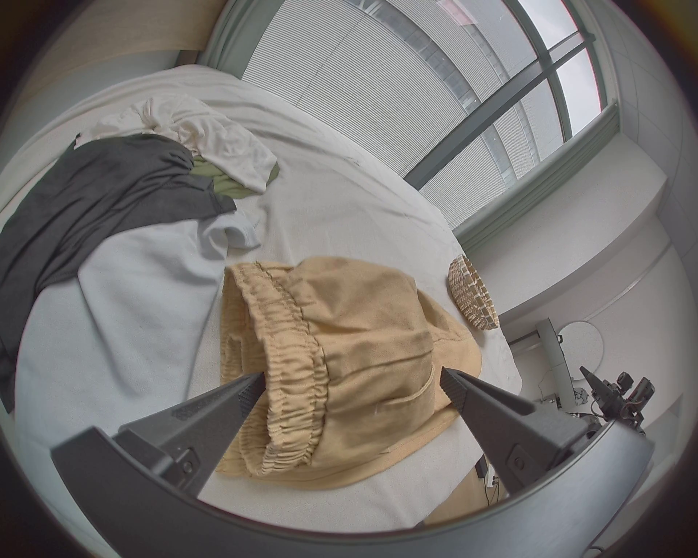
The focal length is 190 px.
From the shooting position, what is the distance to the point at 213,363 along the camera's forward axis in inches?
5.33

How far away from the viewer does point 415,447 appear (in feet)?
0.633

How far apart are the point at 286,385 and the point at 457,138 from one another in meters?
1.625

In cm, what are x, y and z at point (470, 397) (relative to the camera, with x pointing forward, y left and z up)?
(6.5, -5.4, -5.2)

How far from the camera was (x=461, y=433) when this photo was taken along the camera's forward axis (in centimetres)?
26.6

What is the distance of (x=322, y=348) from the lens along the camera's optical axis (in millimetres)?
97

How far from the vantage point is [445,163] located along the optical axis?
115.1cm

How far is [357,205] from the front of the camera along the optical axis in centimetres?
45.9

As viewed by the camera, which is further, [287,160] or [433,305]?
[287,160]

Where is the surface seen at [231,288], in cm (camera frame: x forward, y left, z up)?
(15.9, 10.8, -0.9)

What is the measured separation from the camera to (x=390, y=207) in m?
0.613

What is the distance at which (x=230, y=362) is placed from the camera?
133mm

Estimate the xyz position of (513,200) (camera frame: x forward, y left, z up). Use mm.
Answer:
(1293, -1516, 719)

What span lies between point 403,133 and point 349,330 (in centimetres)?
145.2

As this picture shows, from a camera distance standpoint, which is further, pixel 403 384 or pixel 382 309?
pixel 382 309

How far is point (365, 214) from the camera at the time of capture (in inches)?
18.11

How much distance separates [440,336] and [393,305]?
18.9 cm

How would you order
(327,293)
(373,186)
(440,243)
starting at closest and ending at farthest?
1. (327,293)
2. (373,186)
3. (440,243)

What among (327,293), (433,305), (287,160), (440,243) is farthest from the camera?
(440,243)

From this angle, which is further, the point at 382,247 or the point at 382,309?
the point at 382,247

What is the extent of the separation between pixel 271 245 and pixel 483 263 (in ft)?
7.047

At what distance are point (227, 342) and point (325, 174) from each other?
45.1 cm

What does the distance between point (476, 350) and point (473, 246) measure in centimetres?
187.1
